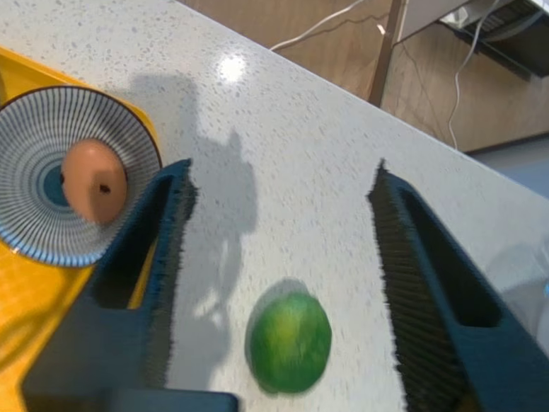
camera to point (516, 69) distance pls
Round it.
187 centimetres
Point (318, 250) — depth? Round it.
42 centimetres
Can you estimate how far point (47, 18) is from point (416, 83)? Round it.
145 centimetres
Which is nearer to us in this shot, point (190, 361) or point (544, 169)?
point (190, 361)
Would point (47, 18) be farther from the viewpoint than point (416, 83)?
no
